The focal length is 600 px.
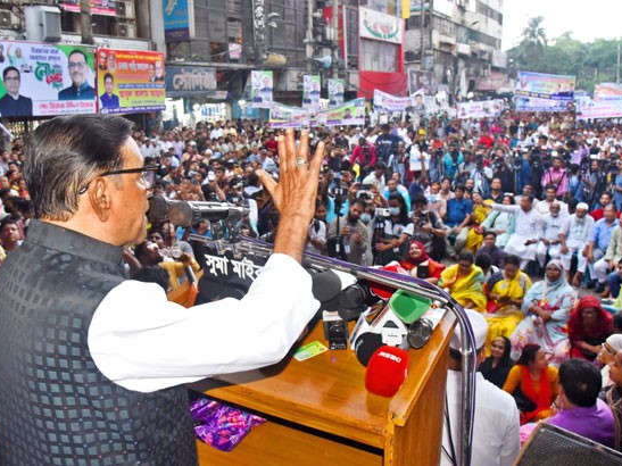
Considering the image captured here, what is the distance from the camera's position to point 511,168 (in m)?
11.3

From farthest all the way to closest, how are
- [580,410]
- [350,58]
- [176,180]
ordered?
[350,58], [176,180], [580,410]

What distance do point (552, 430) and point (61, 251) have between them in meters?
1.42

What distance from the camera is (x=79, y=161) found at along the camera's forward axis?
3.99ft

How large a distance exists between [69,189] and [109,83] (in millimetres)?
15044

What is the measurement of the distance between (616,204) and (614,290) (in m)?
2.80

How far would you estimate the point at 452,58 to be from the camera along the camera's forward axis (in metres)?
46.7

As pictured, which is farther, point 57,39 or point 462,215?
point 57,39

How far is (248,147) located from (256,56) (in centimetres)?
960

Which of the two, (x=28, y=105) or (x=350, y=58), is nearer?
(x=28, y=105)

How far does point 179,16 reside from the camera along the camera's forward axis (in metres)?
20.6

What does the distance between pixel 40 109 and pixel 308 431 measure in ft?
43.4

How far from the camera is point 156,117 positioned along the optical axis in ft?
62.6

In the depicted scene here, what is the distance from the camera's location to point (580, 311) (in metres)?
4.96

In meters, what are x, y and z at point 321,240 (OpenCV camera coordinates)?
(0.12, 0.08, 6.84)

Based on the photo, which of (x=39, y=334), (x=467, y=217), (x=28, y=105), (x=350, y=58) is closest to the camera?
(x=39, y=334)

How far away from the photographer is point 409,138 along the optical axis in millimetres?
18908

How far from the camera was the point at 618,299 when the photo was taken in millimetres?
6024

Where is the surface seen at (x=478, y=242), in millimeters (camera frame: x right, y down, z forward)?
(2209, 128, 7985)

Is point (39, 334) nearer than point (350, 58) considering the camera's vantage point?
Yes

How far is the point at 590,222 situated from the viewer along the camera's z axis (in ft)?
25.3

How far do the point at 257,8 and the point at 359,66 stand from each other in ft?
30.0

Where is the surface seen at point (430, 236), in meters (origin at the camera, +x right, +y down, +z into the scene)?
(1.54, 0.05, 7.80)
